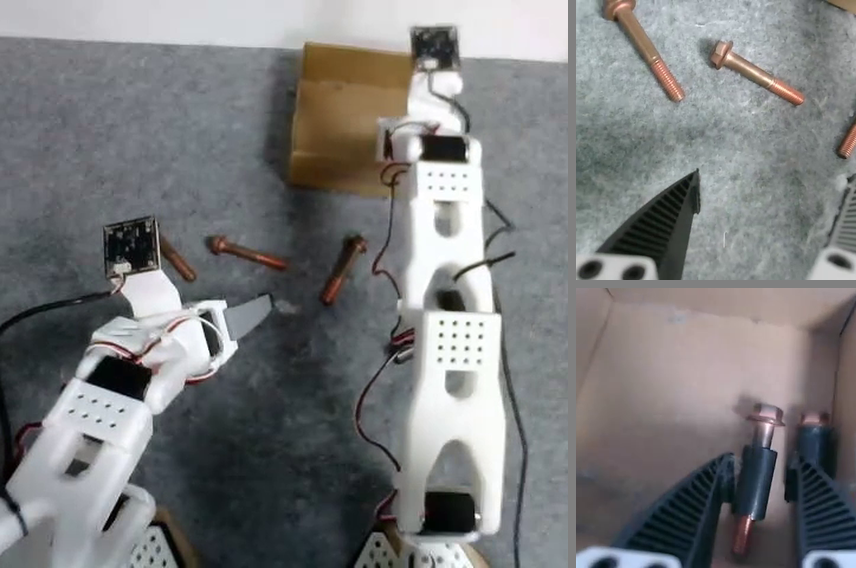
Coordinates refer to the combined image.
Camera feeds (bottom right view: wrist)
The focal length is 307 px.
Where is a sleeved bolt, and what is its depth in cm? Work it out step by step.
Position in the image: (754, 483)
Edges: (742, 554), (768, 405)
Span in pixels = √((768 − 742)² + (554 − 405)²) = 151 px
Real span ≈ 7.7 cm
Depth = focal length × real span / span in pixels = 307 × 7.7 / 151 = 15.7 cm
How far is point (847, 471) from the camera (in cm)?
13.8
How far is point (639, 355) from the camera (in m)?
0.19
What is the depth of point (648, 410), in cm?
18.1
